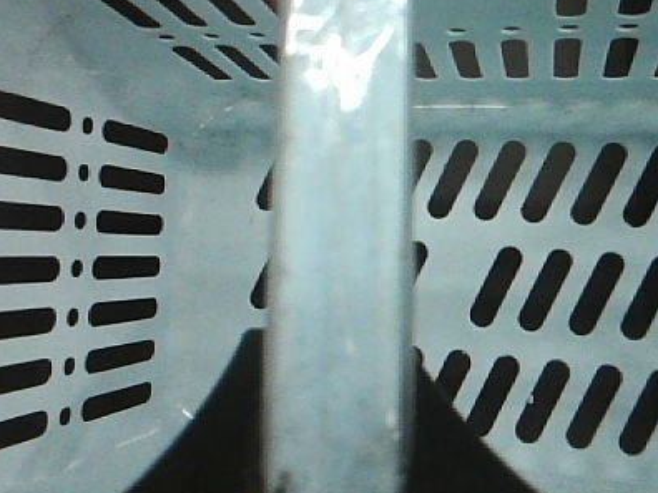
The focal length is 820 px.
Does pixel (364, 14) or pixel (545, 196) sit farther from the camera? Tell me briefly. Pixel (545, 196), I'd say.
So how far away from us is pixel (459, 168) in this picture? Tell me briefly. Estimated at 13.0 inches.
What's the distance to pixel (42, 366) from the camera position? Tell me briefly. Pixel (42, 366) sits about 11.5 inches away.
